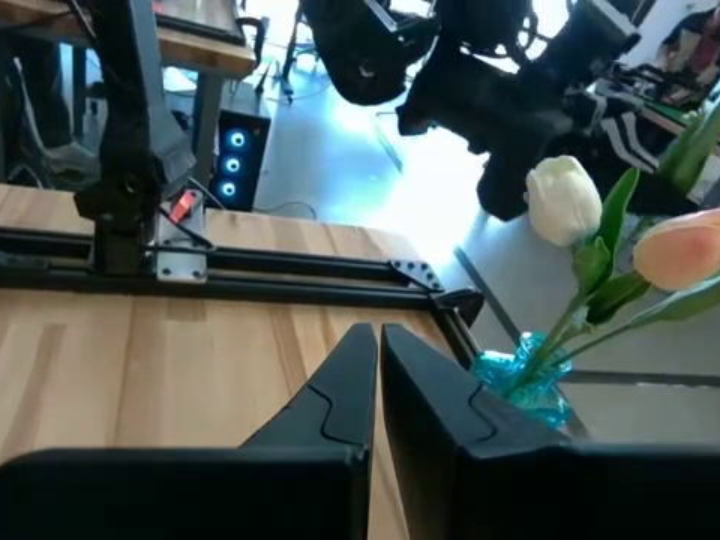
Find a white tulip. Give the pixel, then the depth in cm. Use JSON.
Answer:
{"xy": [561, 195], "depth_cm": 23.6}

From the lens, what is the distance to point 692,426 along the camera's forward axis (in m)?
1.982

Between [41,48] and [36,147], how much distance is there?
327 millimetres

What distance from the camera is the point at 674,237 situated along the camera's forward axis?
0.689ft

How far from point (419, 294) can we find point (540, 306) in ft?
6.409

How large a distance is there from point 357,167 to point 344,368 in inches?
123.12

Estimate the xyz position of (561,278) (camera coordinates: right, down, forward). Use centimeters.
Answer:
(109.9, 4.4, 270.7)

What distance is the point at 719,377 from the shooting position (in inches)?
92.51

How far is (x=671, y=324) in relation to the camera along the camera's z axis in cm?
263.6

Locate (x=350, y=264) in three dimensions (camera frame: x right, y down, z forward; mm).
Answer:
(-13, -7, 612)

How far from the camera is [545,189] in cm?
23.8

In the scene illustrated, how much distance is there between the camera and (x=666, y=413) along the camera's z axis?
2004 mm

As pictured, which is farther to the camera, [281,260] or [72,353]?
[281,260]

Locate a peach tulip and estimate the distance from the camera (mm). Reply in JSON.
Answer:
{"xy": [689, 246], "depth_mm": 207}

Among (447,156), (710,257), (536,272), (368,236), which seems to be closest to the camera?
(710,257)

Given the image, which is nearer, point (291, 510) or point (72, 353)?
point (291, 510)

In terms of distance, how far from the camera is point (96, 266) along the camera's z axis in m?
0.470

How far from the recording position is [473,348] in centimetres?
55.9

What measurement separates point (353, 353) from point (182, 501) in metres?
0.055
